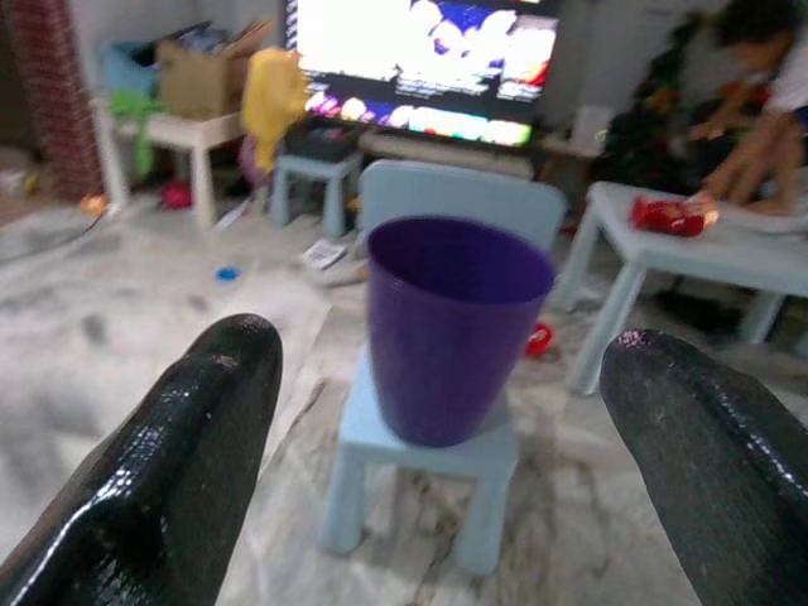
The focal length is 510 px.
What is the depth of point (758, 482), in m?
0.062
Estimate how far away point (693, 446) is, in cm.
7.4
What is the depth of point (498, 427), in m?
0.904
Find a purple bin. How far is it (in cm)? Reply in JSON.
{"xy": [458, 287], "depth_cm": 91.5}
